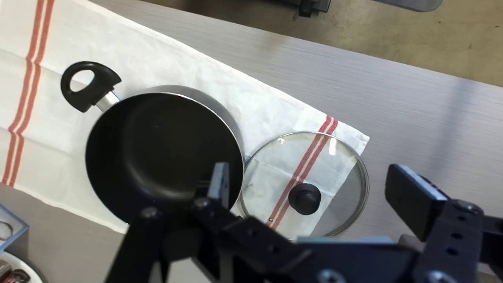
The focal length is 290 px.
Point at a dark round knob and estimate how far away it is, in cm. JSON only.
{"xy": [304, 195], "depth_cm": 52.0}
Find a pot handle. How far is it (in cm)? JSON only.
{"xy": [96, 95], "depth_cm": 42.6}
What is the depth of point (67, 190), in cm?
60.7
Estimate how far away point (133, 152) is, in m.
0.557
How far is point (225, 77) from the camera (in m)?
0.504
